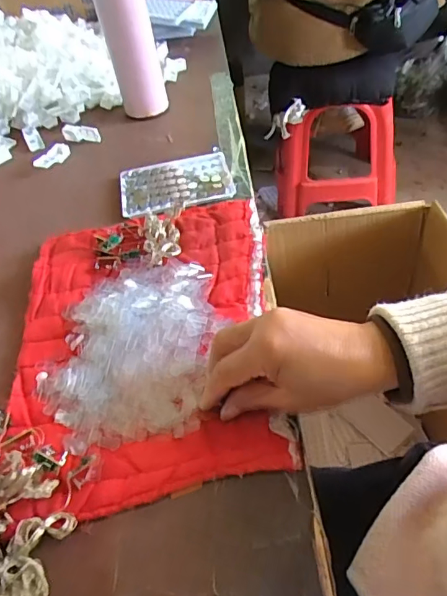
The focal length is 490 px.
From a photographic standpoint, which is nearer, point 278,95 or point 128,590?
point 128,590

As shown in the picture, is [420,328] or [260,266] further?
[260,266]

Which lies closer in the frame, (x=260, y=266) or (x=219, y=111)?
(x=260, y=266)

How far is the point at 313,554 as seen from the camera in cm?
30.1

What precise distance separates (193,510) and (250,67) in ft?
7.537

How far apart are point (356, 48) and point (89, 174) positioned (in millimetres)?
884

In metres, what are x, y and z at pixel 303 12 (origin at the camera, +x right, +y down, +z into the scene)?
(0.194, -0.695, 1.160)

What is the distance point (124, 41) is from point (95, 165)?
0.173 m

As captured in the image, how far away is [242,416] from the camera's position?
0.364 meters

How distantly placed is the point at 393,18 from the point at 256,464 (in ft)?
3.713

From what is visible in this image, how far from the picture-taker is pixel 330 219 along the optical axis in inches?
33.47

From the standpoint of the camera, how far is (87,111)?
756mm

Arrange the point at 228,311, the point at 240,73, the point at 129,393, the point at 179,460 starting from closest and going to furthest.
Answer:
the point at 179,460, the point at 129,393, the point at 228,311, the point at 240,73

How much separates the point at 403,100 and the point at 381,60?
719 millimetres

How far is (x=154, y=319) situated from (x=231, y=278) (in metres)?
0.084

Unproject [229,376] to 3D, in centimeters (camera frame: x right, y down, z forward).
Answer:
(0.4, 5.3, 33.5)

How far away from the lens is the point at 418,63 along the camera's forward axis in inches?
73.55

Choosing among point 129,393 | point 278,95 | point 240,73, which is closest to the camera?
point 129,393

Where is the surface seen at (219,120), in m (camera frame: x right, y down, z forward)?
(-0.005, -0.251, 0.687)

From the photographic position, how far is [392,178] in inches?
60.49

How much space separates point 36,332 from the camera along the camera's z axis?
17.68 inches

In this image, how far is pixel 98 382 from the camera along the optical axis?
1.293ft

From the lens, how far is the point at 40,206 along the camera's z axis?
0.610 meters
